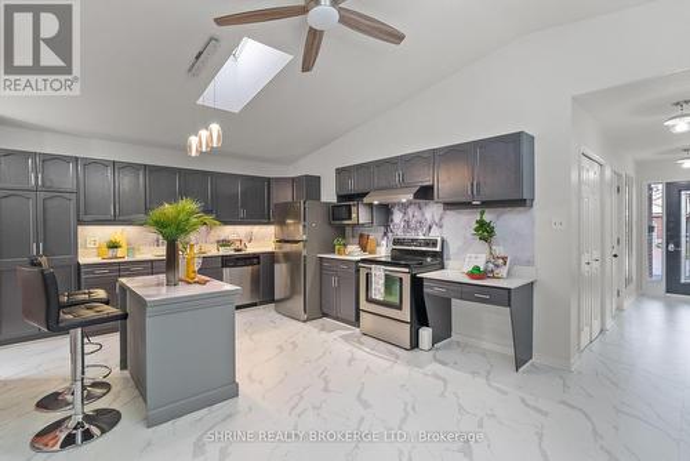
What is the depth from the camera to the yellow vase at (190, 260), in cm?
293.0
